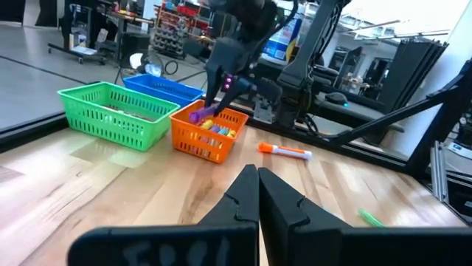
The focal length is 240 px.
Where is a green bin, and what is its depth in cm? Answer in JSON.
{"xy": [113, 113], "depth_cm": 33.7}
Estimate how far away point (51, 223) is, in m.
0.215
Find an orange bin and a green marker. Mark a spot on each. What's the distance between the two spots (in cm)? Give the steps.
Orange bin: pixel (195, 140), depth ≈ 38.0 cm
Green marker: pixel (371, 220), depth ≈ 36.1 cm
Difference across the image ≈ 29.6 cm
Depth difference = 38.0 − 36.1 = 1.9 cm
Distance = √(difference across the image² + depth difference²) = √(29.6² + 1.9²) = 29.7 cm
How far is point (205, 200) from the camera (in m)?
0.304
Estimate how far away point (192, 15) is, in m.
4.484
